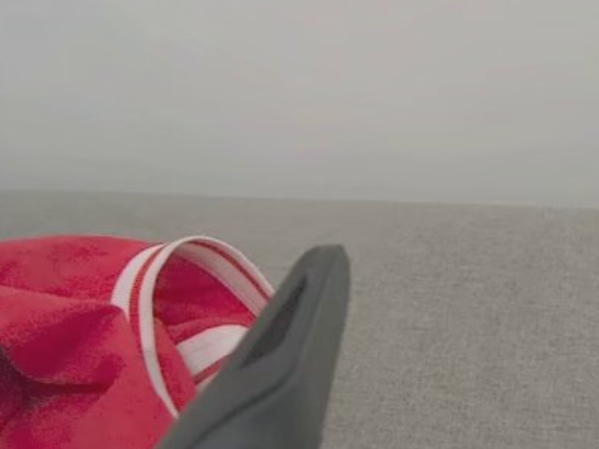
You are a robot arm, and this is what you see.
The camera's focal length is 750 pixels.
I'm trying to figure out if the surface at (14, 434) or the surface at (459, 91) is closer to the camera. Which?

surface at (14, 434)

Straight-line distance, the surface at (459, 91) to the surface at (575, 338)? In cm, please. Round it. Digits only.

32

Find the distance between the surface at (116, 125) and the surface at (103, 166). In cm, please. Round it. Digits only.

5

Is distance camera to the surface at (116, 125) smaller than 100 cm? Return a boolean.

True

Estimate, in the real 3D scene, the distance from the surface at (482, 235) to the surface at (225, 210). In cm, please. Round it. Digits only.

17

Which of the surface at (103, 166) and the surface at (482, 235) is at the greater distance from the camera?

surface at (103, 166)

How far does the camera sit from the surface at (225, 210)? In cm, please. Round it. Digits only.

51

